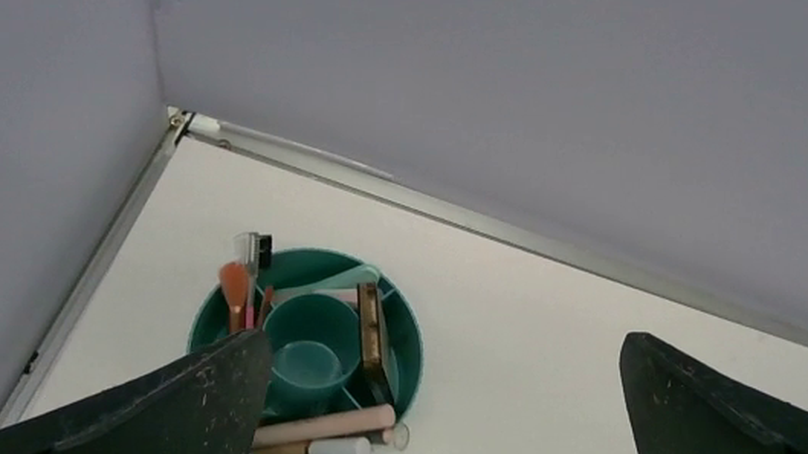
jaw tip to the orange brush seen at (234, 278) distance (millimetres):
271
